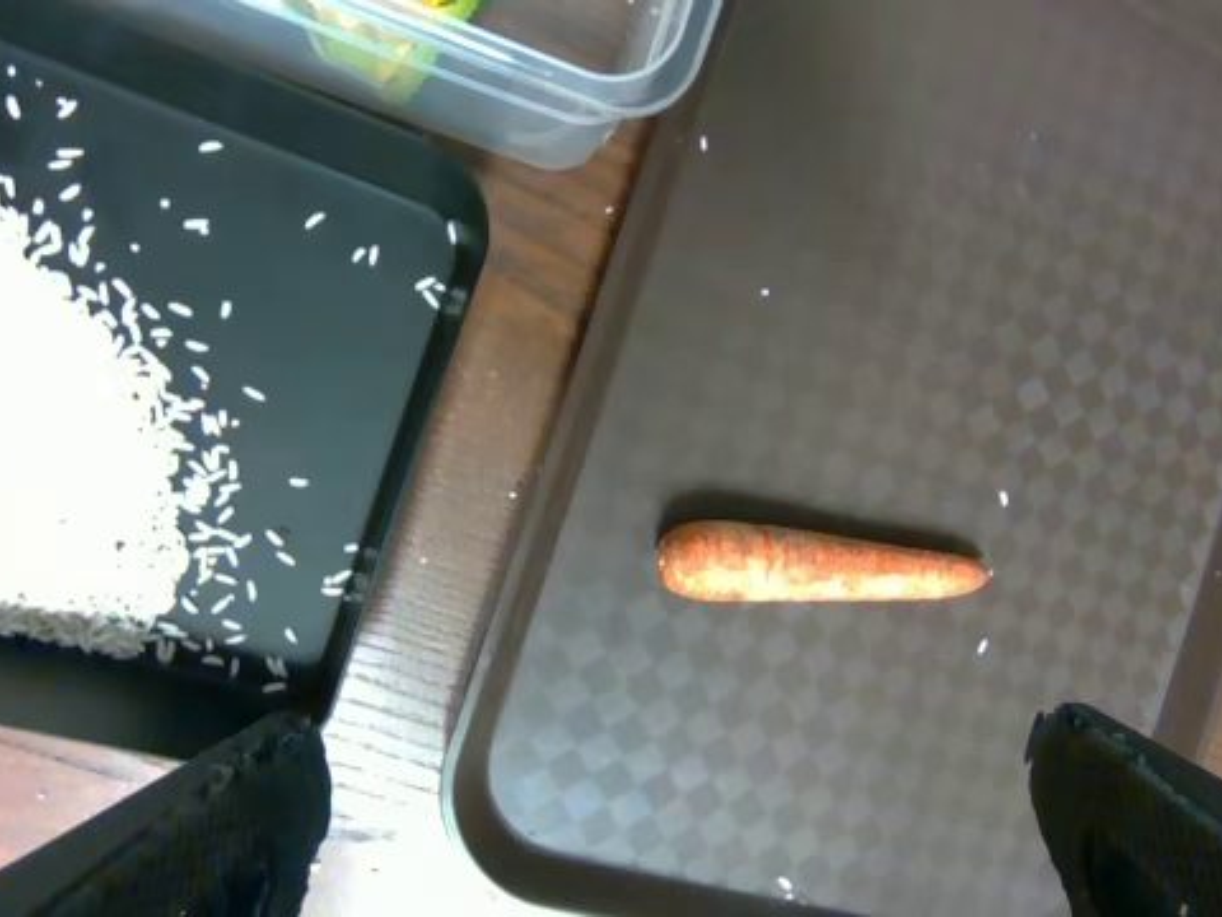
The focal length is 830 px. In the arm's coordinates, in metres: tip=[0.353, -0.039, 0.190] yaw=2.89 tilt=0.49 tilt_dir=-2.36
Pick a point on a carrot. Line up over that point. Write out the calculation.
Carrot: at (731, 561)
Going straight down, the gripper lands at: (518, 533)
Gap right in the image ≈ 0.070 m
Gap up in the image ≈ -0.008 m
Image right, in the arm's axes = (cos(yaw), sin(yaw)) = (cos(2.89), sin(2.89)) = (-0.969, 0.249)
Image up, in the arm's axes = (-sin(yaw), cos(yaw)) = (-0.249, -0.969)
Move = gap right · image right + gap up · image up = 0.070 · (-0.969, 0.249) + (-0.008) · (-0.249, -0.969) = (-0.066, 0.025) m
New position = tip + move = (0.353, -0.039) + (-0.066, 0.025) = (0.287, -0.014) m
Length of the move = √((-0.066)² + 0.025²) = 0.071 m
Lined up before the move (within 0.02 m)? 0.071 ≥ 0.02, so no
